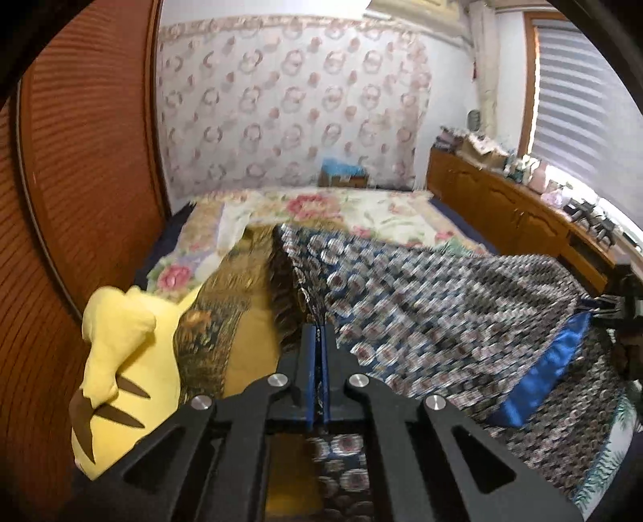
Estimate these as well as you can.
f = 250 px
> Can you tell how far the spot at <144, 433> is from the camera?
20.1cm.
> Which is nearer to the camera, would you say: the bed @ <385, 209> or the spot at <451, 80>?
The bed @ <385, 209>.
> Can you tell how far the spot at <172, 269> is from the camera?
64.0cm.
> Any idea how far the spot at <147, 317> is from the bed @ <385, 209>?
114.5cm.
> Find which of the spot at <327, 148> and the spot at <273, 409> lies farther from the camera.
The spot at <327, 148>.
